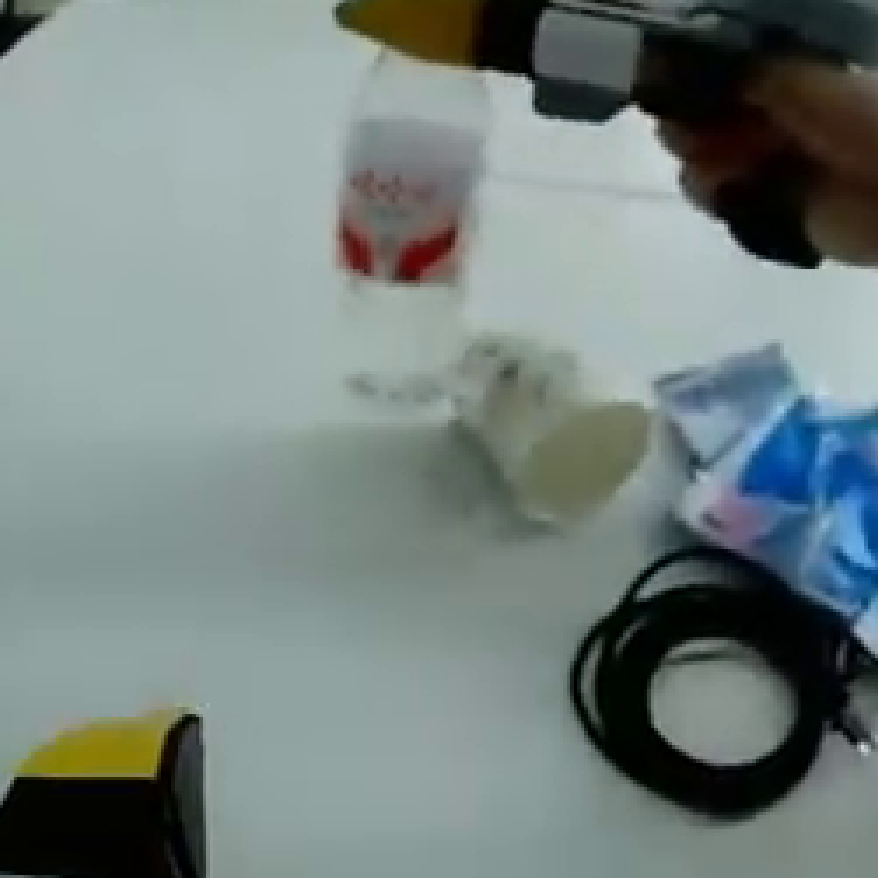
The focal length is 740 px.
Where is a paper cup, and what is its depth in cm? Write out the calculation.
Position in the image: (564, 449)
Edge pixels: (501, 482), (581, 367)
Size in the image = sqrt((581 - 501)^2 + (482 - 367)^2) = 140 px
Physical size: about 6.1 cm
Distance from the camera = focal length * physical size / size in the image = 740 * 6.1 / 140 = 32.2 cm
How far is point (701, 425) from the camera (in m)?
0.406
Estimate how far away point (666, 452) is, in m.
0.396
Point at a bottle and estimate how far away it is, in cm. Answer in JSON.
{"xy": [418, 134], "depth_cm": 23.8}
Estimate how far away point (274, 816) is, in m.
0.213
